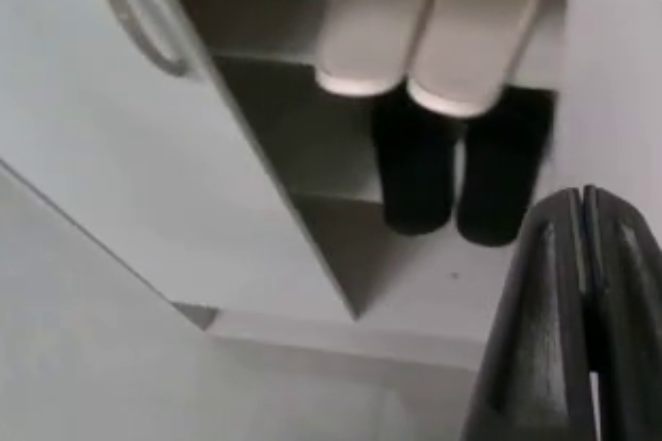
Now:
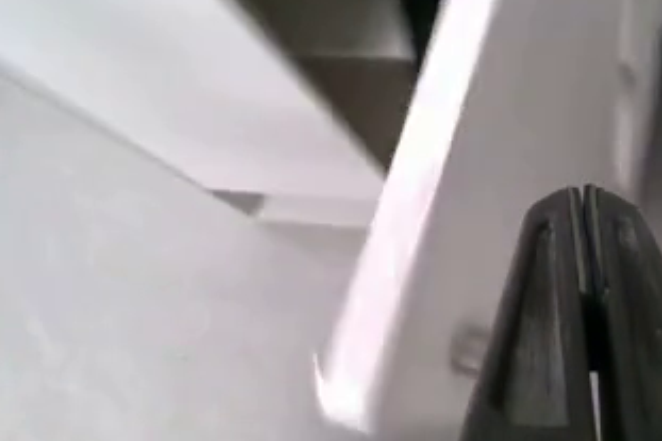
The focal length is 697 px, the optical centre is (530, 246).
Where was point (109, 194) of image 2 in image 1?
[65, 305]
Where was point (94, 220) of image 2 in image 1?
[46, 329]
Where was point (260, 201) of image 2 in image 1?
[215, 316]
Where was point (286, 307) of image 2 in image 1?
[231, 422]
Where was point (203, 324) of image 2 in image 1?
[145, 436]
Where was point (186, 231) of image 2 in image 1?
[139, 344]
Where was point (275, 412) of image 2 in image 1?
out of view
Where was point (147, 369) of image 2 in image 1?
out of view
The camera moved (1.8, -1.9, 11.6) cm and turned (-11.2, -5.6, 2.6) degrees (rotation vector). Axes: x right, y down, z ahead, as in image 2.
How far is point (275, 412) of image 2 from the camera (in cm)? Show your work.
In image 1: out of view, so can't triangulate
Depth ≈ 106.3 cm
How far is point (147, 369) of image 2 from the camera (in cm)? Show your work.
In image 1: out of view, so can't triangulate
Depth ≈ 109.7 cm
